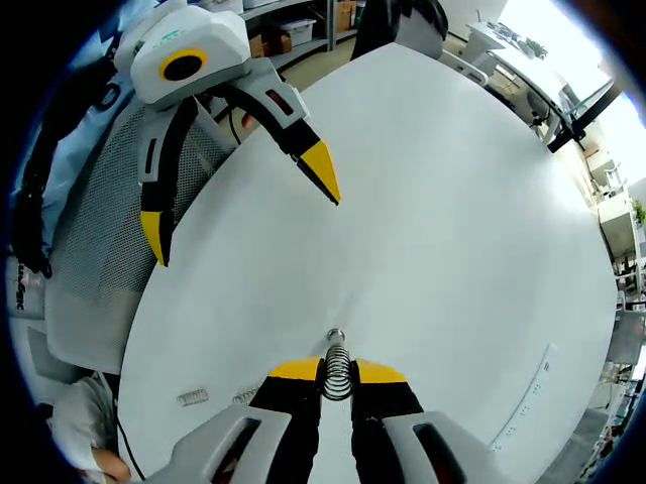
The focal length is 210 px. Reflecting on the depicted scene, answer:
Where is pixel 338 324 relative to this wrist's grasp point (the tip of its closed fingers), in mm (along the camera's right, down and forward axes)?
(2, 4, 78)

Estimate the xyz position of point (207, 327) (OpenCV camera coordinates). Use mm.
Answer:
(-139, 78, 199)

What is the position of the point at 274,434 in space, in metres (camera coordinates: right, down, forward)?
(-0.017, 0.050, 0.043)

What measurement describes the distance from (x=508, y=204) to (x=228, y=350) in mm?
413

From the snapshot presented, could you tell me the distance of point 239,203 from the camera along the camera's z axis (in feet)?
0.73

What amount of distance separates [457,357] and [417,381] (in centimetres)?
5.5

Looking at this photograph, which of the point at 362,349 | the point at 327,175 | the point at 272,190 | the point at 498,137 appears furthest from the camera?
the point at 498,137

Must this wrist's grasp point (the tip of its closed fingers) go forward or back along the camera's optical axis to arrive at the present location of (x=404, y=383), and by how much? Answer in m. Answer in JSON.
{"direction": "back", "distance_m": 0.053}

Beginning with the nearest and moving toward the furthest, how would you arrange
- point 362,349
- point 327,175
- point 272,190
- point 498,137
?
point 327,175, point 362,349, point 272,190, point 498,137

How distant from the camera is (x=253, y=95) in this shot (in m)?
0.11

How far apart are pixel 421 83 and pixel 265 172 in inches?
12.93

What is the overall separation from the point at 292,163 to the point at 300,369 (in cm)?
21.9

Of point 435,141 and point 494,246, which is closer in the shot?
point 494,246

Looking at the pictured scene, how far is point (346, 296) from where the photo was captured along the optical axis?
208mm

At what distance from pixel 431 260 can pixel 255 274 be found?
7.34 inches

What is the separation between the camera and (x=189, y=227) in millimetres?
218

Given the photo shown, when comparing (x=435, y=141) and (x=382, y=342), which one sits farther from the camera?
(x=435, y=141)

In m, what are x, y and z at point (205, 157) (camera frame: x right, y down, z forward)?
(-0.176, -0.138, 0.234)

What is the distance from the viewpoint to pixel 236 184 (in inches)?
8.92

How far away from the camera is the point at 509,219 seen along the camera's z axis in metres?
0.23

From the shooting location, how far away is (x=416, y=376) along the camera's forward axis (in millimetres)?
193

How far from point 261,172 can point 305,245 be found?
0.10 meters

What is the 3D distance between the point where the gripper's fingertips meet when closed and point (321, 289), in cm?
8.9

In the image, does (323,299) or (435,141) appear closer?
(323,299)

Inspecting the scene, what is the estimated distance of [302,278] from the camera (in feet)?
0.69

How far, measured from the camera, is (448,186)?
9.07 inches

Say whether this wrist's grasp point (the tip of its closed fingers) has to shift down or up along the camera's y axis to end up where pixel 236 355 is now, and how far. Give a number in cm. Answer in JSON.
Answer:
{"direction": "down", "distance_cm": 4.3}
